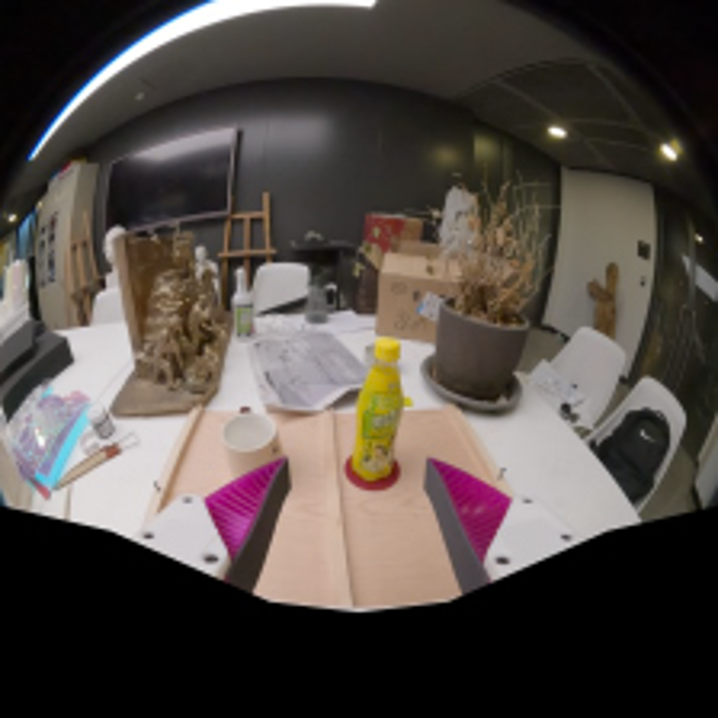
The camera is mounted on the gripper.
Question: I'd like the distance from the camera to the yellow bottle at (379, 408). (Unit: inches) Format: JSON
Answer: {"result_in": 13.7}

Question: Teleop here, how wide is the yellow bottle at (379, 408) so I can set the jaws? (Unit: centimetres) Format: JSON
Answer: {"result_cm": 5.0}

